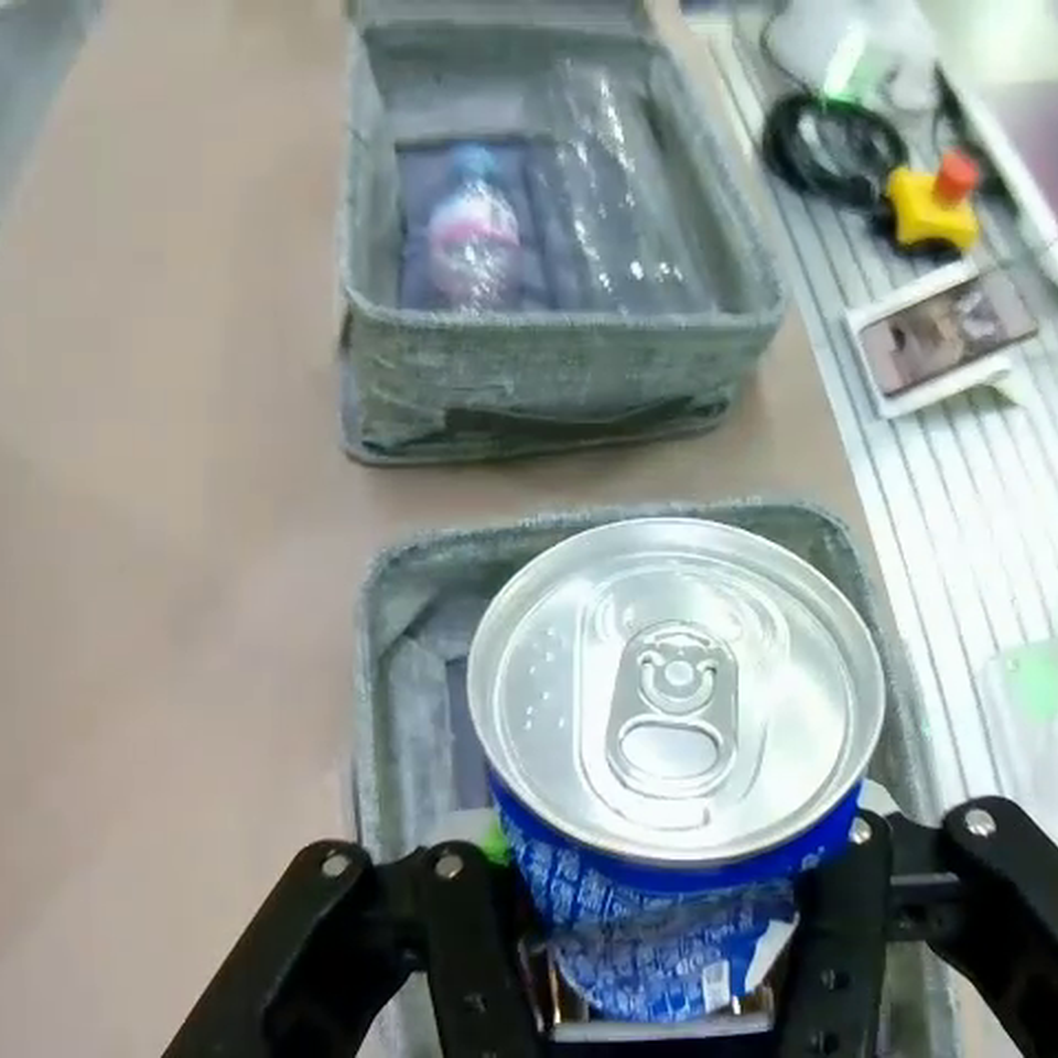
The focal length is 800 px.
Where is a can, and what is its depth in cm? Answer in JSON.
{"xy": [677, 684], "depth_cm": 9.9}
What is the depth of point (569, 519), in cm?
33.9
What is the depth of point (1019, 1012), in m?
0.085
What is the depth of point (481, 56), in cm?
46.9
